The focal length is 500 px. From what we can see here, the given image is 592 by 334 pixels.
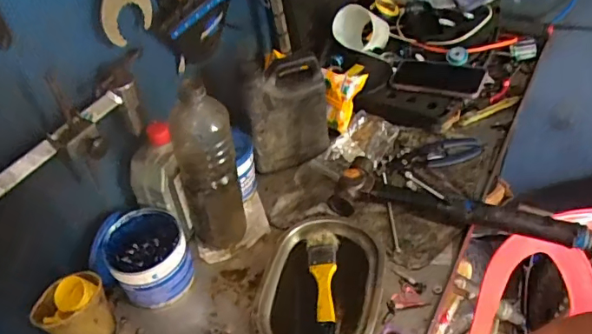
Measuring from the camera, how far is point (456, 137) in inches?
33.57

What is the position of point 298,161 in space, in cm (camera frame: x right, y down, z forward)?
(0.4, -1.0, 85.7)

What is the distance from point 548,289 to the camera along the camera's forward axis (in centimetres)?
127.3

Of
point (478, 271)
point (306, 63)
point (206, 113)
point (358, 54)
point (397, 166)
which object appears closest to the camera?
point (206, 113)

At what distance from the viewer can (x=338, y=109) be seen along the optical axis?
883 mm

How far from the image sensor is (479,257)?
1.288m

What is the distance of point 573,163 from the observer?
1.120m

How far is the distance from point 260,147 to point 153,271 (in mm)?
273

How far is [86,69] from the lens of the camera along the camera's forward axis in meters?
0.591

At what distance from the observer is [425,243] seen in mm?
704

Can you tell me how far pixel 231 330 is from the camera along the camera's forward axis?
26.24 inches

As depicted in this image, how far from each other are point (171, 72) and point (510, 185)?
867 mm

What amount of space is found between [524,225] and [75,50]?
1.984 feet

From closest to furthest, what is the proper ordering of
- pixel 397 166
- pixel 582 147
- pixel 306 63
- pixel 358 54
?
pixel 306 63 < pixel 397 166 < pixel 358 54 < pixel 582 147

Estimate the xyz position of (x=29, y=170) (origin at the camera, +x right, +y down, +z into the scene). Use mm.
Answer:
(-276, 3, 519)

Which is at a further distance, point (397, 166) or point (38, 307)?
point (397, 166)

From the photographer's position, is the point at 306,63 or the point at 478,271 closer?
the point at 306,63

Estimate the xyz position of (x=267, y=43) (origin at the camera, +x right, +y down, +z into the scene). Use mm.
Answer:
(-52, -229, 928)

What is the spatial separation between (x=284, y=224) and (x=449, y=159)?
0.290 m

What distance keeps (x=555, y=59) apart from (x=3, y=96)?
0.915 metres

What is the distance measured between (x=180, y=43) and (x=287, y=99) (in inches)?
6.85

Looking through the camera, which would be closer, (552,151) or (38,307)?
(38,307)

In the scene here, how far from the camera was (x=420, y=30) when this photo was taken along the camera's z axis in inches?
41.28
